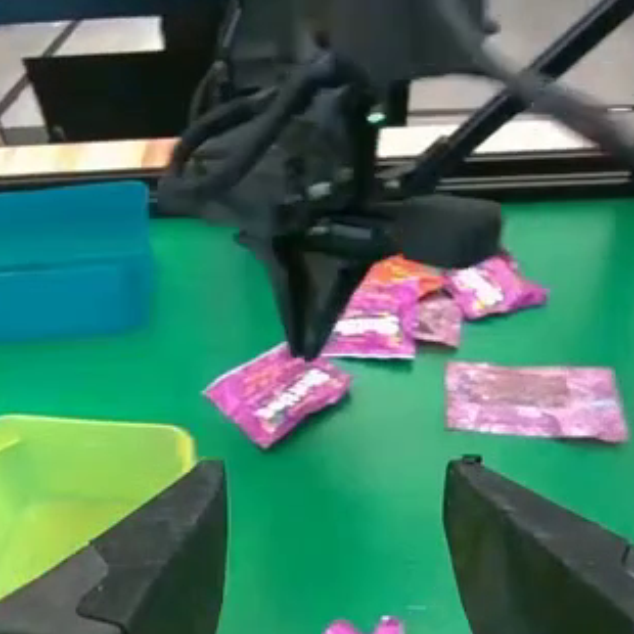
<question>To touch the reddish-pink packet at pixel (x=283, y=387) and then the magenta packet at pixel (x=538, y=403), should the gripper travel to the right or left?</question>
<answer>Right.</answer>
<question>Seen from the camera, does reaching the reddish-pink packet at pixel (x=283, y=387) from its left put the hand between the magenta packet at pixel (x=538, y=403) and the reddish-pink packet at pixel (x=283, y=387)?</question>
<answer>No.</answer>
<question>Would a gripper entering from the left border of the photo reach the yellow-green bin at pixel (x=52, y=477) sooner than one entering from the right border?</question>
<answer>Yes.</answer>
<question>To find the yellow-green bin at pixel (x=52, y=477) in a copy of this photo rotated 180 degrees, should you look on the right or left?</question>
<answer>Right.</answer>
